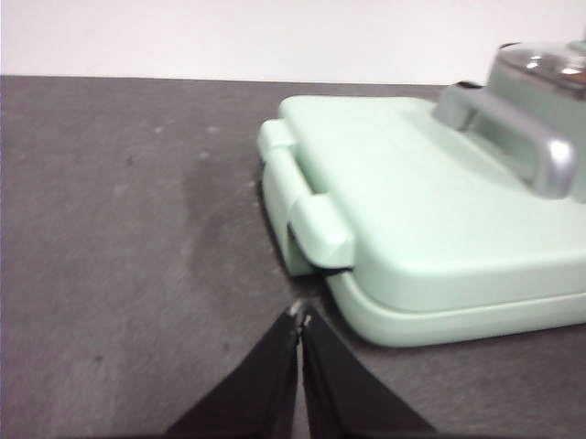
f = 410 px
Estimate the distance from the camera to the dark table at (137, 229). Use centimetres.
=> 34.4 centimeters.
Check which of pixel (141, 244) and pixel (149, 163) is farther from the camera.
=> Pixel (149, 163).
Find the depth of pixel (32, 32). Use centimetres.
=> 56.6 centimeters.
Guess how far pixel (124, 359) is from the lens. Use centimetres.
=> 24.5 centimeters.
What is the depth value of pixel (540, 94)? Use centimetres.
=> 32.5 centimeters.
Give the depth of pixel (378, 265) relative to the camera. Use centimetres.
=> 21.8 centimeters.
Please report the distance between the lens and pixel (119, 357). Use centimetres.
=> 24.6 centimeters.
